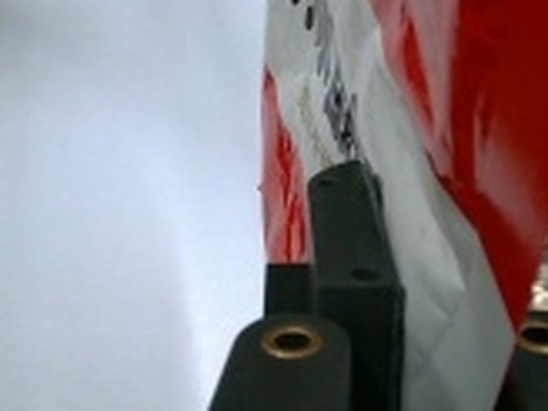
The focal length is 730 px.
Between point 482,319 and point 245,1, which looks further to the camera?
point 245,1

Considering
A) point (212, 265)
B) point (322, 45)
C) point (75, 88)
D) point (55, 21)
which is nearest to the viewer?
point (322, 45)

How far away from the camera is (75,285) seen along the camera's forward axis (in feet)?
1.01

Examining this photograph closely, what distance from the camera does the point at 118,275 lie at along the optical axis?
12.24 inches

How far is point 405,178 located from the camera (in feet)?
0.24

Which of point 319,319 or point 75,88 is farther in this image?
point 75,88

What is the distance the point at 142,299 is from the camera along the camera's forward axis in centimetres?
30.4

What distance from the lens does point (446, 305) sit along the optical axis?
0.226 ft

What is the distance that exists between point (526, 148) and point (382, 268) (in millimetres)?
27

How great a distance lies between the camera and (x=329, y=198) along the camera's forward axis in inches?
3.53

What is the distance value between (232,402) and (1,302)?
0.26 metres

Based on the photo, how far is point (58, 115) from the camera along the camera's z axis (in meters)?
0.37

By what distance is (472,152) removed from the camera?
2.38 inches

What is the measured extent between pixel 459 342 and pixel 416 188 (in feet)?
0.05

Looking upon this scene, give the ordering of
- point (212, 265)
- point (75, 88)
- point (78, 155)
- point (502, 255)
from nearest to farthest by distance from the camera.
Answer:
point (502, 255) → point (212, 265) → point (78, 155) → point (75, 88)

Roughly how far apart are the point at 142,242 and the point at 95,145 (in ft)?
0.21

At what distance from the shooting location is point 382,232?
0.270 ft

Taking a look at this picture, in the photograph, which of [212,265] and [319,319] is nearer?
[319,319]

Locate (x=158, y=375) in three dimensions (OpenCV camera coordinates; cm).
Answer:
(-4.3, 6.5, 28.3)

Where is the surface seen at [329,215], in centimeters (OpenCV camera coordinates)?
(0.7, 0.1, 8.7)

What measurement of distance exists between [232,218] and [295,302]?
241 mm

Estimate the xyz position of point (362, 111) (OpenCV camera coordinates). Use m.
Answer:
(0.011, -0.011, 0.086)
